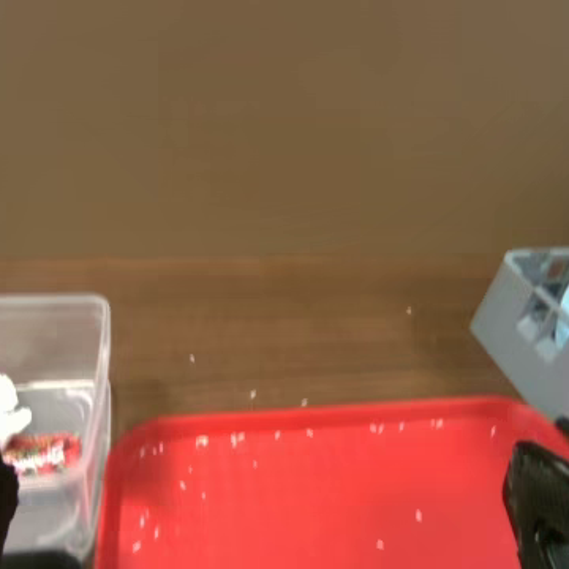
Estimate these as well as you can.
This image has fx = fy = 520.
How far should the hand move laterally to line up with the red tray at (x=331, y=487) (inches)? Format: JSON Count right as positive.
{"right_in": 2.3}

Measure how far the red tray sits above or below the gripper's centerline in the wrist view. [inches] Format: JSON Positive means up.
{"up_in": -10.4}

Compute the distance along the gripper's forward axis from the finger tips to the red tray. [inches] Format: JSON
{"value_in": 9.3}

